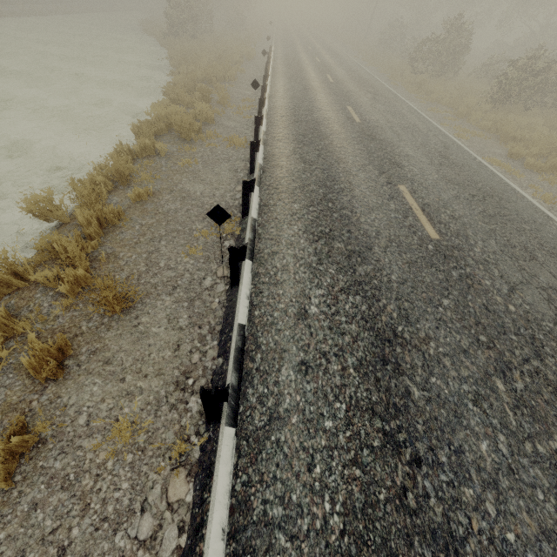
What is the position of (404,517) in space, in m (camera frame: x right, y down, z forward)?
(1.10, 2.09, 2.44)

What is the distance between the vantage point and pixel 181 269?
4.73m

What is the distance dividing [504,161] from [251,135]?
8850 mm

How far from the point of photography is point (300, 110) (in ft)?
37.5

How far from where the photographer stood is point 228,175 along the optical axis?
732cm

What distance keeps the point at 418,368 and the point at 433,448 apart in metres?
0.89

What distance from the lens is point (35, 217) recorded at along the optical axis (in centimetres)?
558

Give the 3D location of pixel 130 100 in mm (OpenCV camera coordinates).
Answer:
(-6708, -8093, 12664)

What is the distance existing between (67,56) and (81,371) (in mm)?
25481

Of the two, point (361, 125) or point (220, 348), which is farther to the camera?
point (361, 125)

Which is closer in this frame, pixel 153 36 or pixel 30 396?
pixel 30 396

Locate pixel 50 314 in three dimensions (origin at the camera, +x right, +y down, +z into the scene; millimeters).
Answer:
(-3189, 506, 3902)

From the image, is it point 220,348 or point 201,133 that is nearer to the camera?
point 220,348

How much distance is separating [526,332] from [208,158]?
7.99 meters

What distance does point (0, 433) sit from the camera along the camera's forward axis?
2.85 meters

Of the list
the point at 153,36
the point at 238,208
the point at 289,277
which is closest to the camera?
the point at 289,277

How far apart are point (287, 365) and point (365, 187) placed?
5.17m

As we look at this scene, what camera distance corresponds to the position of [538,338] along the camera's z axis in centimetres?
392

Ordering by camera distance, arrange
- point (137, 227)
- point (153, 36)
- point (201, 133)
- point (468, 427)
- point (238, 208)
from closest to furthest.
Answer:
point (468, 427)
point (137, 227)
point (238, 208)
point (201, 133)
point (153, 36)

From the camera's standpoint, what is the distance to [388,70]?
72.9 ft

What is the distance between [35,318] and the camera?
151 inches

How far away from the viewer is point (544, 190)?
8273 mm

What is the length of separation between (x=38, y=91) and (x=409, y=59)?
23756 millimetres
